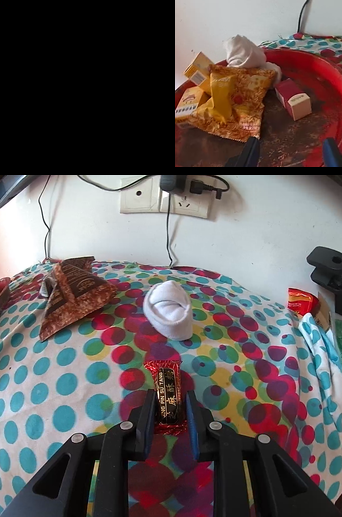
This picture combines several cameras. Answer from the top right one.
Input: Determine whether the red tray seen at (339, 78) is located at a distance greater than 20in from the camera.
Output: No.
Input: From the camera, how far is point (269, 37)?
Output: About 538mm.
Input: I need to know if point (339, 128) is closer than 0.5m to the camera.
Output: Yes.
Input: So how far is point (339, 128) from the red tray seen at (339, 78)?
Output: About 78mm.
